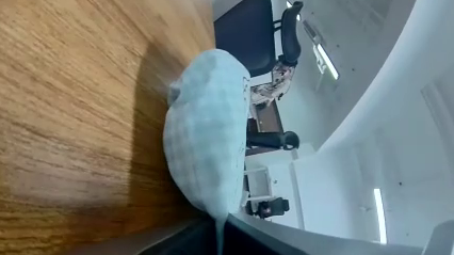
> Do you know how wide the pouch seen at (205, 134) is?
~6.0 centimeters
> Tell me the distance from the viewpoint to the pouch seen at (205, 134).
~10.8 centimeters
